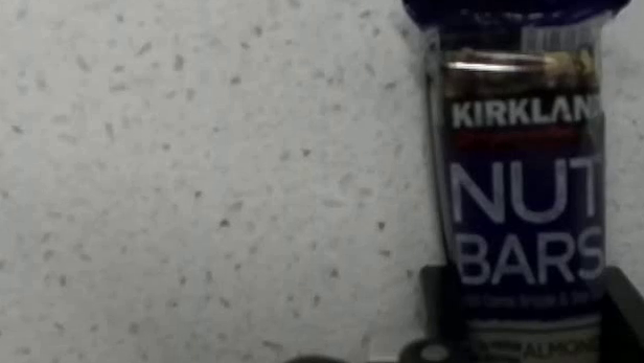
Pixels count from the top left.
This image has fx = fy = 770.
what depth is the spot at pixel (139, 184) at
18.5 cm
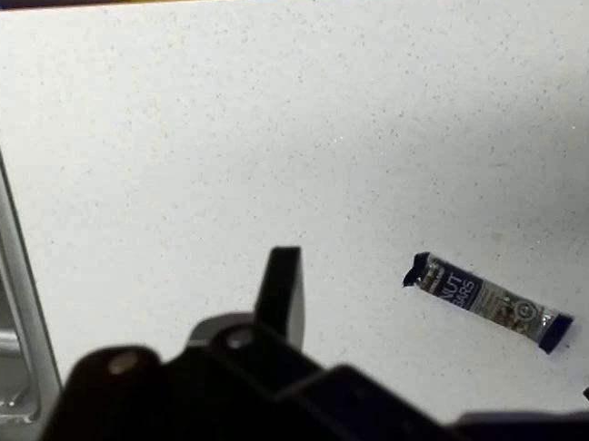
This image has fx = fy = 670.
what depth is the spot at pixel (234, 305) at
74.8 cm
